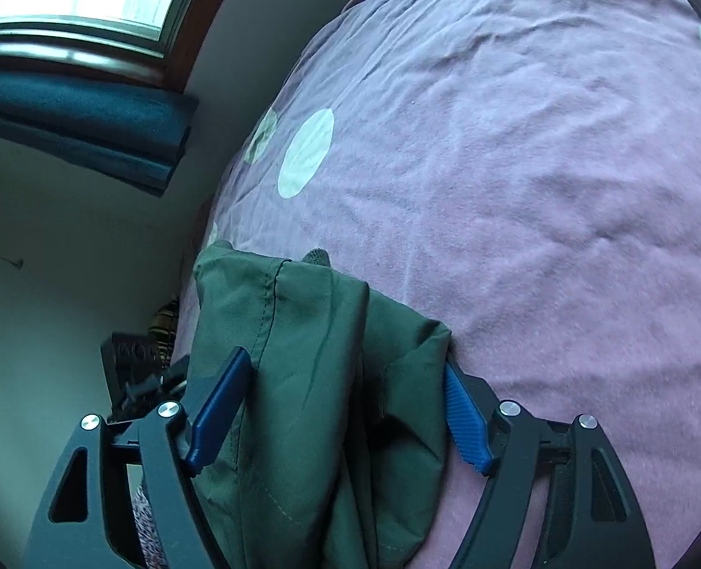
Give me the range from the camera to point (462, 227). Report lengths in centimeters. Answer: 11.3 cm
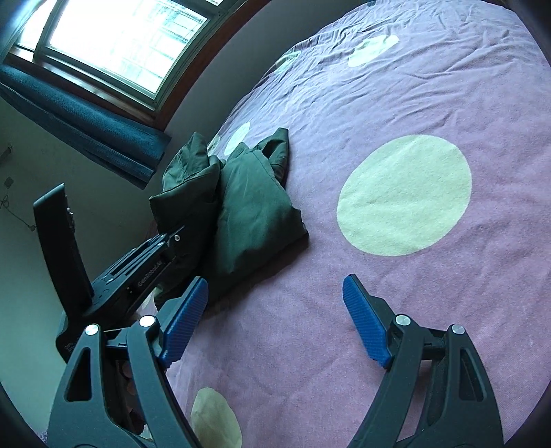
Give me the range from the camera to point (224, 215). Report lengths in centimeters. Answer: 23.9 cm
